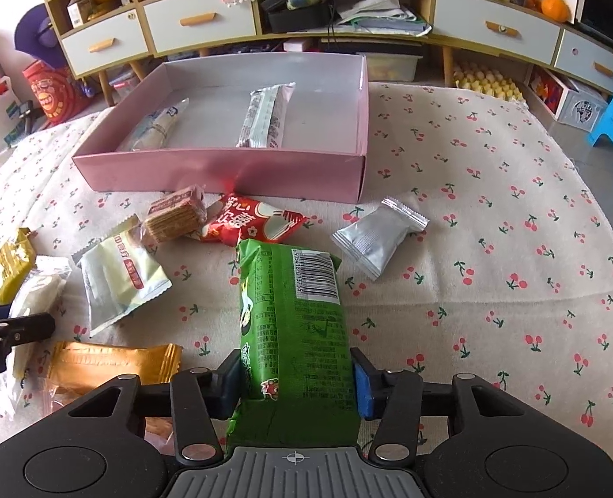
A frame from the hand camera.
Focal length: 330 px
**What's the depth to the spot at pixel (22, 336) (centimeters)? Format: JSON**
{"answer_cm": 15.0}

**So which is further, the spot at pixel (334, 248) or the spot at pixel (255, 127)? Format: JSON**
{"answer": "spot at pixel (255, 127)"}

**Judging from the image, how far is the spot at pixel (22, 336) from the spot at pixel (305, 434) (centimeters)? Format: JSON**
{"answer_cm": 19.2}

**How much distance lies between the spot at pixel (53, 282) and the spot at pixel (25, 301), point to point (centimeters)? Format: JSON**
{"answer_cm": 2.9}

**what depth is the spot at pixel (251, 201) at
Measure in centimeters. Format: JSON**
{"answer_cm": 21.7}

